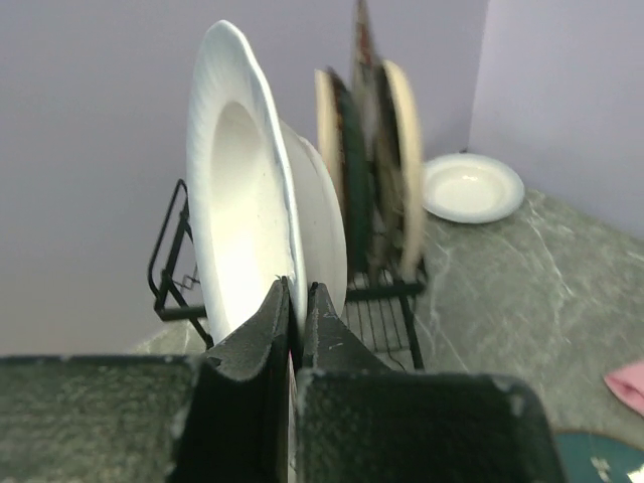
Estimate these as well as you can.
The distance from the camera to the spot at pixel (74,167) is 18.3 inches.
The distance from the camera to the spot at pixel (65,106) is 16.8 inches.
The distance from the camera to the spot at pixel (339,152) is 11.8 inches.
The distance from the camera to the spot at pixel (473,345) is 22.6 inches.
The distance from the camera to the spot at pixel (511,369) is 21.3 inches.
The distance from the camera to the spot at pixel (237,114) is 8.1 inches.
